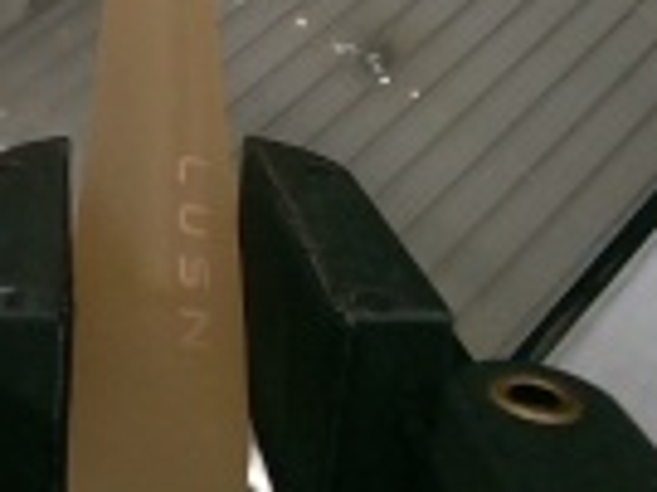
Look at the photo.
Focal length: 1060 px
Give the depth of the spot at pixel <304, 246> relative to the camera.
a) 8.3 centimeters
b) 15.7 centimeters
a
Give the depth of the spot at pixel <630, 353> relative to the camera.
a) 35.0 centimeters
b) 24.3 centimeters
b
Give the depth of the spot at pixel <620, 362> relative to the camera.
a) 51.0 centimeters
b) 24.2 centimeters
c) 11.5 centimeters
b
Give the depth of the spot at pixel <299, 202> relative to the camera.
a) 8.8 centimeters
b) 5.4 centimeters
a
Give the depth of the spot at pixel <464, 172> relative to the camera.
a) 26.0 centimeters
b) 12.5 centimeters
a
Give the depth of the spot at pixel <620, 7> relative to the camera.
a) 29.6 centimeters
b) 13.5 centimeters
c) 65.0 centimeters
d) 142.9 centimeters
a
